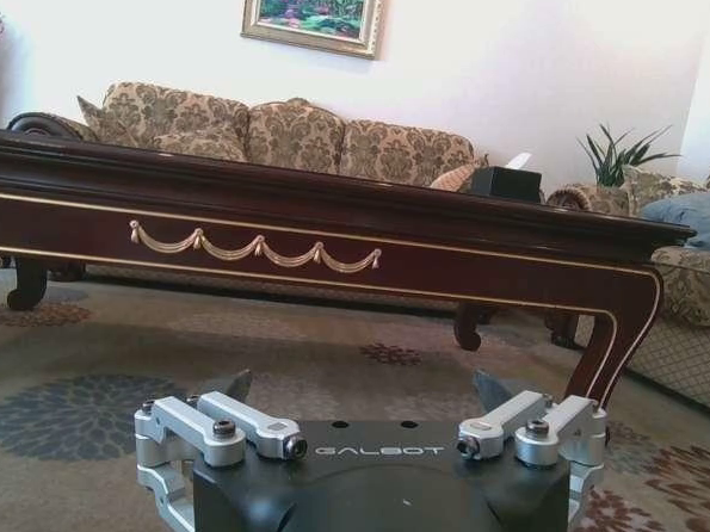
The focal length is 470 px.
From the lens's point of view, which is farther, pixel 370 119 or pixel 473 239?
pixel 370 119

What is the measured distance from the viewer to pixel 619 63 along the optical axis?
10.191ft

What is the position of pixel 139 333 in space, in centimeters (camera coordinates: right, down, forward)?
(-65.6, 20.5, 139.1)

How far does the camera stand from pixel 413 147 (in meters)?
2.639

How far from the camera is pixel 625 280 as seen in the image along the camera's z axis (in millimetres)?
973

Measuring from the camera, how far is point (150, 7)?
2.631m

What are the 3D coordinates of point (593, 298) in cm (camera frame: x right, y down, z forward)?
(49.0, 6.8, 97.2)

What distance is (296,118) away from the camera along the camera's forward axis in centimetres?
257.3

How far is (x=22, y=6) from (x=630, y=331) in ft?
10.734

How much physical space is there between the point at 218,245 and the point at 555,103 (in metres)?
2.907

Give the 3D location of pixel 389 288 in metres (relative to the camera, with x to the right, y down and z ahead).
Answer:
(0.065, 0.043, 0.902)

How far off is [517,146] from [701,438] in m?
2.237

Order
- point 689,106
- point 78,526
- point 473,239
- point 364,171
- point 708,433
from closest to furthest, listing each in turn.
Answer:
point 78,526
point 473,239
point 708,433
point 364,171
point 689,106

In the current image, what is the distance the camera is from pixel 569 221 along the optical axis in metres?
0.904

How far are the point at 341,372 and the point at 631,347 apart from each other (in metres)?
0.704

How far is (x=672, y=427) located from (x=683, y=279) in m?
0.417

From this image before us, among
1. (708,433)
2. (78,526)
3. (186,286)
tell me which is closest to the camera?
(78,526)

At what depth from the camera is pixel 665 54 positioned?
3144 millimetres

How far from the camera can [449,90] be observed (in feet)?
9.713

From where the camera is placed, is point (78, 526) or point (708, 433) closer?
point (78, 526)

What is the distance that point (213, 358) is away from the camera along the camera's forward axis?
4.173 ft

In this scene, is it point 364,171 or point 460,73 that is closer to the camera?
point 364,171

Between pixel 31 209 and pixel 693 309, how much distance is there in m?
1.604
